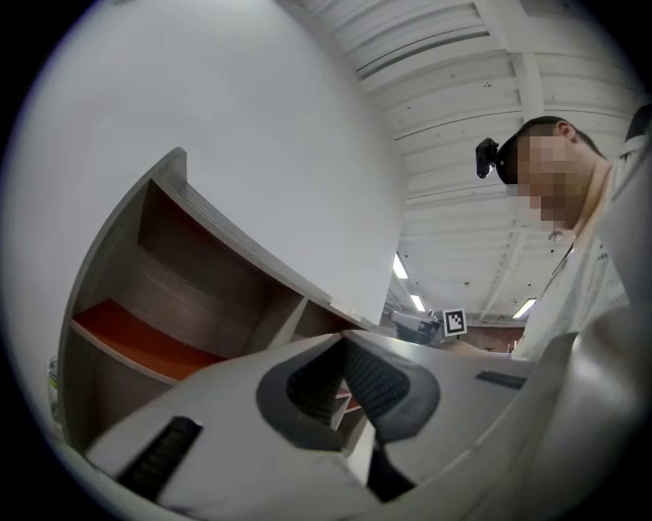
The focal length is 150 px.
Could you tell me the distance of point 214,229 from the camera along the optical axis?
17.7 cm

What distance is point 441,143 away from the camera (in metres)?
1.040

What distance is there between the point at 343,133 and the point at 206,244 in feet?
2.404

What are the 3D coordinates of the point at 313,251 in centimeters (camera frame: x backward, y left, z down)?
(-48.0, 5.9, -1.7)

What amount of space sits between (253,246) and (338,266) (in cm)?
31.8

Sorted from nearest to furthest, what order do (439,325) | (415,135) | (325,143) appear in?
1. (439,325)
2. (325,143)
3. (415,135)

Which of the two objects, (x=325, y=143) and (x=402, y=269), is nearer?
(x=325, y=143)

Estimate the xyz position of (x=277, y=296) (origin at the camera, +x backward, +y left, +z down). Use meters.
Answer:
(-0.342, 0.127, 0.093)

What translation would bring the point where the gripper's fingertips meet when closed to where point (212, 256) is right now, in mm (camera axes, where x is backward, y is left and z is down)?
(-158, 252, -54)

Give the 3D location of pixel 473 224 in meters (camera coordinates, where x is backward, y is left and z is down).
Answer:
(-1.549, -1.826, -0.425)

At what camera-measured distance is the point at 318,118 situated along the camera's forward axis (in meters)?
0.493

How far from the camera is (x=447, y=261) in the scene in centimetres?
232.1

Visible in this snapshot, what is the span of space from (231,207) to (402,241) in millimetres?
2552

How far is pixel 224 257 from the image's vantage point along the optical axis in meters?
0.286

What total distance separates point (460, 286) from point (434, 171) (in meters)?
2.761

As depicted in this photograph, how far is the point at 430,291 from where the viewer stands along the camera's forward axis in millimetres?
3488

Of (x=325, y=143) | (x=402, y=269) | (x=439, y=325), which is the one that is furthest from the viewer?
(x=402, y=269)

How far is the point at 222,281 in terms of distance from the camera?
282 millimetres

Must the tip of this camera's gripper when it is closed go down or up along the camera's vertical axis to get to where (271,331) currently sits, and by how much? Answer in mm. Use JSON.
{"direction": "down", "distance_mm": 98}

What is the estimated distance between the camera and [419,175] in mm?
1419

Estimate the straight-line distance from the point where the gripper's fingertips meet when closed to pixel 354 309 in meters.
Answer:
0.560

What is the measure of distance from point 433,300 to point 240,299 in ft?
15.971

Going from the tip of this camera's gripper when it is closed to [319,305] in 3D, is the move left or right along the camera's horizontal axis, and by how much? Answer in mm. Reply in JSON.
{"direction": "left", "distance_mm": 35}

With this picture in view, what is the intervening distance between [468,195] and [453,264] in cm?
144.4

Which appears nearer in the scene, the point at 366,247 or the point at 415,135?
the point at 366,247

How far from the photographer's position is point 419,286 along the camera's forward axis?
3.500 m

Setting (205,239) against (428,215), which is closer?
(205,239)
